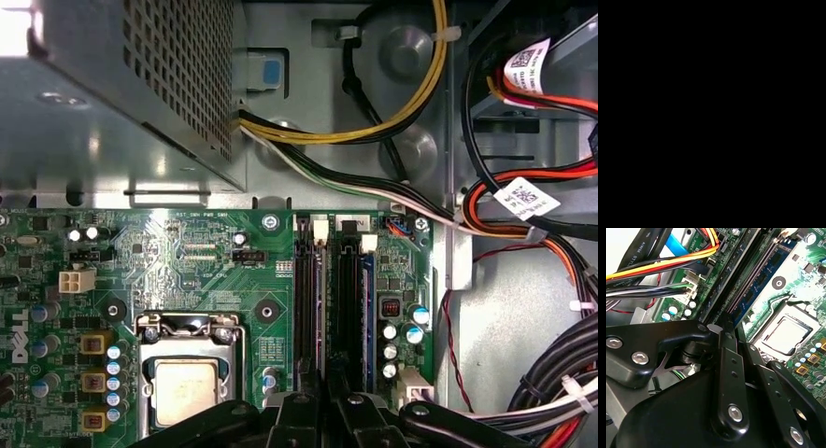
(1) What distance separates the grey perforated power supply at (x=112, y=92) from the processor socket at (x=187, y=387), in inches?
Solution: The distance of the grey perforated power supply at (x=112, y=92) from the processor socket at (x=187, y=387) is about 6.1 inches.
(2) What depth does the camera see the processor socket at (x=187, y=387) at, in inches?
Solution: The distance from the camera to the processor socket at (x=187, y=387) is 6.8 inches.
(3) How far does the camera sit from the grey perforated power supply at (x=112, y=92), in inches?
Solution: The grey perforated power supply at (x=112, y=92) sits 2.1 inches from the camera.
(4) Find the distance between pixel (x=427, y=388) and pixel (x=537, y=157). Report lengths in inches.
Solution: distance from pixel (x=427, y=388) to pixel (x=537, y=157) is roughly 4.9 inches
